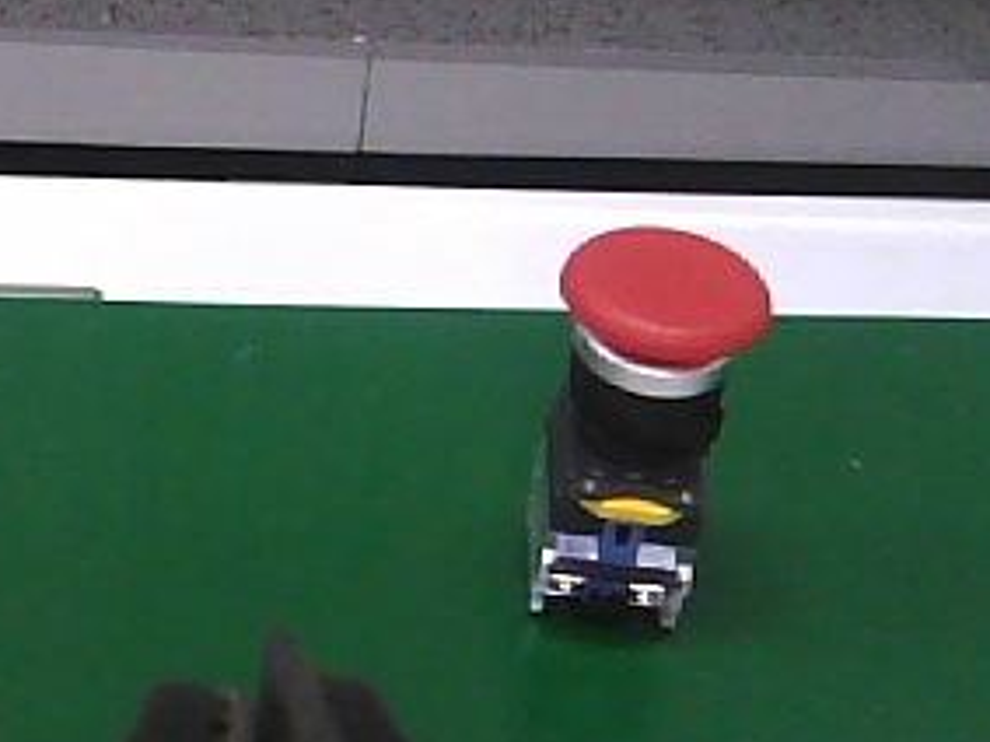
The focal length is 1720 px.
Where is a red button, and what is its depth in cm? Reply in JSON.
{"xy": [662, 299], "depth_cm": 32.8}
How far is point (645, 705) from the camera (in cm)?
33.6
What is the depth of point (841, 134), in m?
0.61
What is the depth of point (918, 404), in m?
0.41
